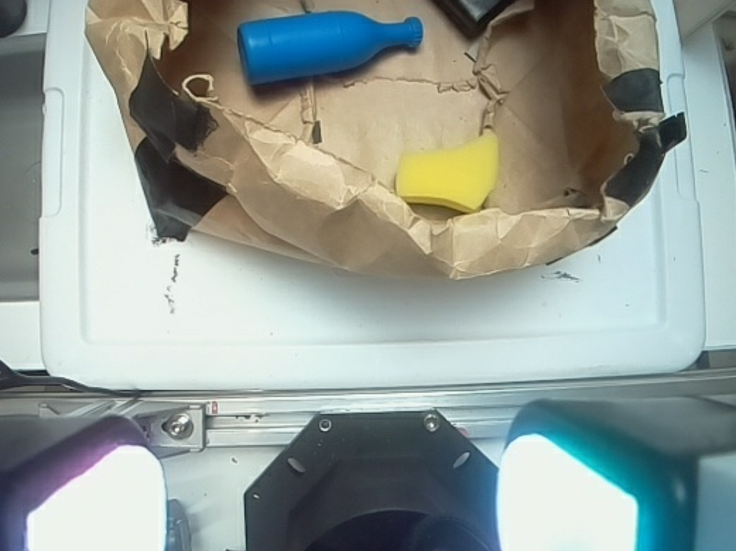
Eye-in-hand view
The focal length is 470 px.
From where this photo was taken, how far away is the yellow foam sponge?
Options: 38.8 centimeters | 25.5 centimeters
25.5 centimeters
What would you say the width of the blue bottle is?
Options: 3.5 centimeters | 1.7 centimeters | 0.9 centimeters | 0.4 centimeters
3.5 centimeters
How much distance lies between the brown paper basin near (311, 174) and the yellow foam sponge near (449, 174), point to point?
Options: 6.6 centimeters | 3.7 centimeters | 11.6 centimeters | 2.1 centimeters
11.6 centimeters
